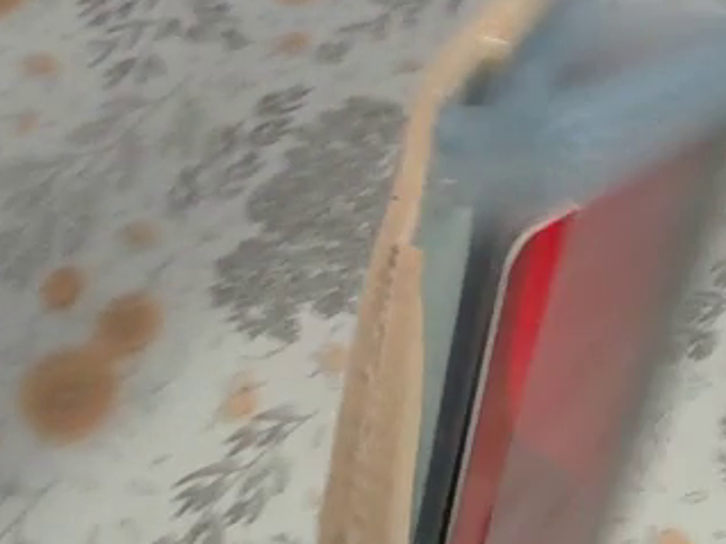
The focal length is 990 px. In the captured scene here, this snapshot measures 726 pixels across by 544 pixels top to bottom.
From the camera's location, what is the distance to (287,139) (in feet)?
1.683

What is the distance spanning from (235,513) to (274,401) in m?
0.052

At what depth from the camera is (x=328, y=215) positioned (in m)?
0.489

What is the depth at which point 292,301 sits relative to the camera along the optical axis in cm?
46.5

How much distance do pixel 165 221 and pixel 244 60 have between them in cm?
11.1

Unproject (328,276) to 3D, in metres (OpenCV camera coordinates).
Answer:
(-0.016, 0.002, 0.471)

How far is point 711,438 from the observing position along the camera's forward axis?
1.403 ft

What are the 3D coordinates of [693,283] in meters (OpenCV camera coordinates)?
(0.156, 0.005, 0.466)

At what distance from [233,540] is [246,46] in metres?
0.275

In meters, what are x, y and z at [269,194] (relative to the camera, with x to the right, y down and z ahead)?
(-0.047, -0.039, 0.496)

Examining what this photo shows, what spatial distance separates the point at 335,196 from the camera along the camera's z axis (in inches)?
19.47

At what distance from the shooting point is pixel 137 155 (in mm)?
510

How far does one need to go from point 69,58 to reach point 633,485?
37.0cm

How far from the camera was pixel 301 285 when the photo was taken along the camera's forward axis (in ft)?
1.540

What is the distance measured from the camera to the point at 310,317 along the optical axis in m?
0.461

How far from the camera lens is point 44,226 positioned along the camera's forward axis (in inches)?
19.23
